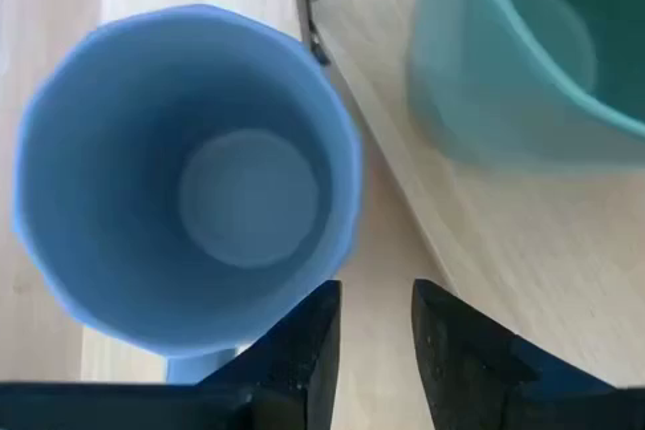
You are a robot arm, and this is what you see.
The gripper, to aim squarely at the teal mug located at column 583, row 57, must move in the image up.
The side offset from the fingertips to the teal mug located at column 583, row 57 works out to 9 cm to the right.
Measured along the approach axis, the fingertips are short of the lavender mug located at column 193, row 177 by 10 cm.
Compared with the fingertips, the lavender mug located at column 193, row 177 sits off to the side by 8 cm to the left.
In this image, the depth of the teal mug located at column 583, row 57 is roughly 17 cm.
